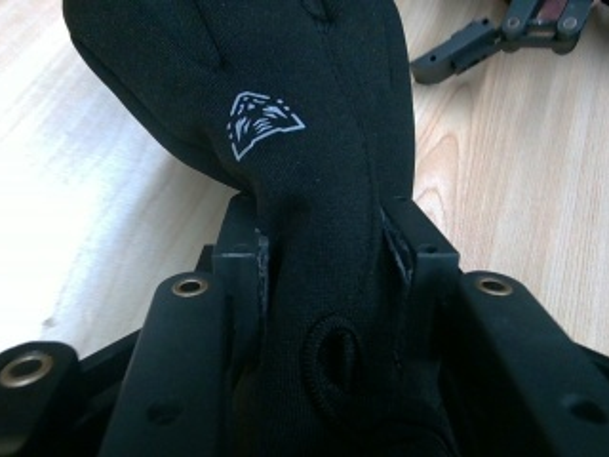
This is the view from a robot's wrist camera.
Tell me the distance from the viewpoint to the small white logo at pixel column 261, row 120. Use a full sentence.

Seen from the camera, the small white logo at pixel column 261, row 120 lies at a depth of 9.3 centimeters.

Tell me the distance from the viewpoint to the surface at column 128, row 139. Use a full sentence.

Seen from the camera, the surface at column 128, row 139 lies at a depth of 17.2 centimeters.

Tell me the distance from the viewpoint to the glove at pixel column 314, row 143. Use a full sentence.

Seen from the camera, the glove at pixel column 314, row 143 lies at a depth of 9.2 centimeters.

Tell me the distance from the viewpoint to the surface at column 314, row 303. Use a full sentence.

Seen from the camera, the surface at column 314, row 303 lies at a depth of 8.4 centimeters.

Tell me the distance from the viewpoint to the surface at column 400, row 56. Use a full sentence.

Seen from the camera, the surface at column 400, row 56 lies at a depth of 12.3 centimeters.

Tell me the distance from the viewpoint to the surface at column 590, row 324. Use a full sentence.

Seen from the camera, the surface at column 590, row 324 lies at a depth of 20.1 centimeters.

